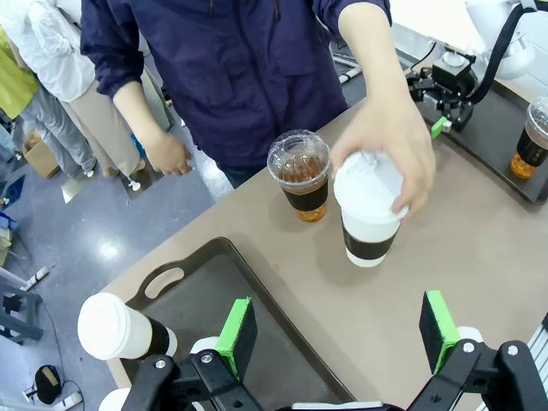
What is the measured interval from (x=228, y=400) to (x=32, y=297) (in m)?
2.272

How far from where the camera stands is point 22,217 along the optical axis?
6.999 feet

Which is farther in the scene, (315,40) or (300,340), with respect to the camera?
(315,40)

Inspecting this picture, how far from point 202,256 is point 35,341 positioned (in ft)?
6.236

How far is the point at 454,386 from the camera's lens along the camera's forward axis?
67mm

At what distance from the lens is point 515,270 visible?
0.413 metres

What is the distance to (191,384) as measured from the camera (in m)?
0.087

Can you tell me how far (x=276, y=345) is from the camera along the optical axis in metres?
0.449

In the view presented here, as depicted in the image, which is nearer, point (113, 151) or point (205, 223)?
point (205, 223)

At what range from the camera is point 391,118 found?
12.30 inches

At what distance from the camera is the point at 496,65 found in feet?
1.294

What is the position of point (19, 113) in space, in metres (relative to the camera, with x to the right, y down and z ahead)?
(-1.557, -0.590, 1.371)

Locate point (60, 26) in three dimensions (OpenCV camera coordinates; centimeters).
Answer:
(-101.0, -87.0, 102.8)

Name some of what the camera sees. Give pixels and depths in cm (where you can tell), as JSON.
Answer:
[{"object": "clear dome-lidded cup", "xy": [301, 175]}, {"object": "white sleeved coffee cup", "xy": [368, 215], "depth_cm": 31.7}]

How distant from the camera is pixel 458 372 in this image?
0.071 m

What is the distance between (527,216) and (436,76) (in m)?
0.317

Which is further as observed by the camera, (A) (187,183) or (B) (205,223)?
(A) (187,183)

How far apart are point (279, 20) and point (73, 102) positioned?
140.9 centimetres
